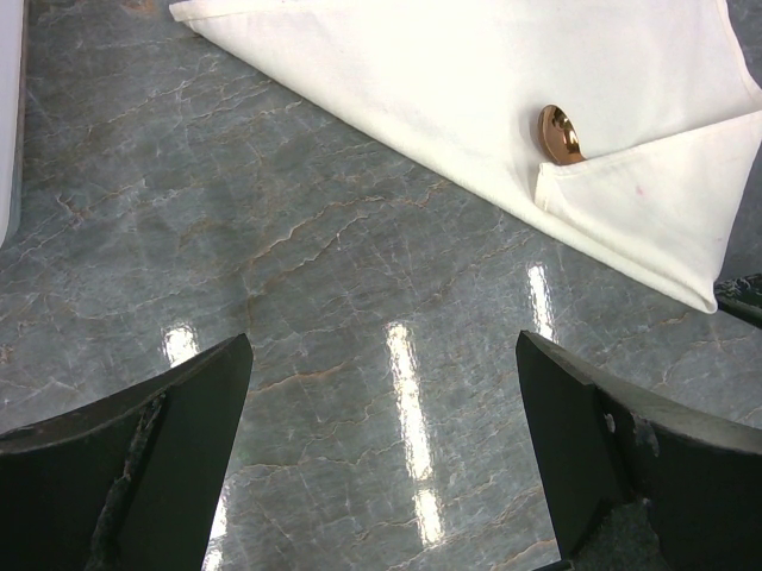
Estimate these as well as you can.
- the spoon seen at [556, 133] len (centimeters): 4.7
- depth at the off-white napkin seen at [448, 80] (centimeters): 35.6
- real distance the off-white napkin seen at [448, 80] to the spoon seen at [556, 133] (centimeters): 9.2
